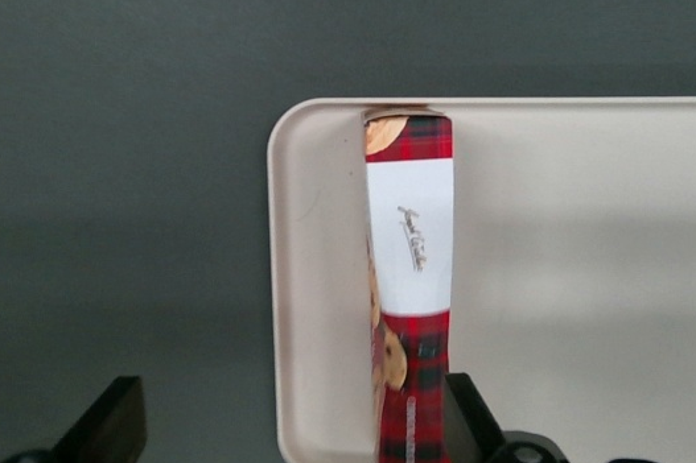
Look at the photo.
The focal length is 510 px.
From the camera's perspective on the wrist, up or down to point at the red cookie box at (410, 284)? Tell me briefly. -> Needs to go up.
How far is the red cookie box at (410, 284) in front of your fingers, counting only the gripper's forward direction in m? Tell me briefly. -> 0.061 metres along the approach axis.
What's the camera depth reading for the pinkish-cream tray at (588, 272) in m? Answer in a sentence. -> The depth is 0.303 metres.
Is the pinkish-cream tray at (588, 272) to the gripper's left or to its right? Answer in a sentence. -> That's right.
Would lining up on the red cookie box at (410, 284) mean heading right? -> Yes.
